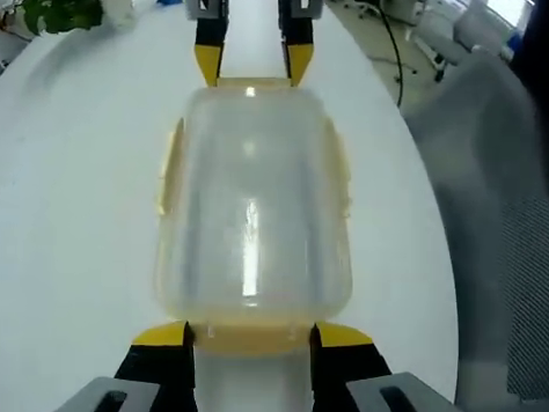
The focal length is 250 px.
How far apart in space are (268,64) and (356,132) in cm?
16.1

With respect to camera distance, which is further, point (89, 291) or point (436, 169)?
point (436, 169)

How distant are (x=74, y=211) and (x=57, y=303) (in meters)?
0.10

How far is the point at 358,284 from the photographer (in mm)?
195

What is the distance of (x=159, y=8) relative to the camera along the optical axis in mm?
428

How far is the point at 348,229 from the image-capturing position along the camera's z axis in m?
0.21

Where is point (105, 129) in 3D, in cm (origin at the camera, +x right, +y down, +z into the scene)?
(-20.7, -9.8, 24.2)

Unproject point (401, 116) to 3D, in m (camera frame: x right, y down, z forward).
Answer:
(0.178, -0.123, 0.292)

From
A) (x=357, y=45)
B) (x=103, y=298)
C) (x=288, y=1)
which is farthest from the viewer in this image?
(x=357, y=45)

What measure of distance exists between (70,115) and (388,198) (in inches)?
17.28

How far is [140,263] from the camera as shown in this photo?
183mm

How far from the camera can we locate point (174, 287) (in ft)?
0.58

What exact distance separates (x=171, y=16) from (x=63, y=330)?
23.78 inches

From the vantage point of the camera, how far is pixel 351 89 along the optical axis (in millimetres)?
302

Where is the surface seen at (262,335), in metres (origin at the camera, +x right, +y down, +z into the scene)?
(-0.005, 0.064, 0.111)

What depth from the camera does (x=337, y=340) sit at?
8.9 cm

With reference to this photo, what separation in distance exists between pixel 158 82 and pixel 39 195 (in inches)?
8.66

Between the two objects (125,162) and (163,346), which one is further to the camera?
(125,162)

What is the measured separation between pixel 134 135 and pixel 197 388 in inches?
10.35

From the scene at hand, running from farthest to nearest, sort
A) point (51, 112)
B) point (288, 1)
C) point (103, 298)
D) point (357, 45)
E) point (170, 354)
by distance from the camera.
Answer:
point (357, 45)
point (51, 112)
point (103, 298)
point (288, 1)
point (170, 354)

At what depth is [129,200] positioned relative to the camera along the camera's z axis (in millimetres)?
206

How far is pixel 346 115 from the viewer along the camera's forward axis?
27.7 centimetres

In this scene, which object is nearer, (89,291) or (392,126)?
(89,291)
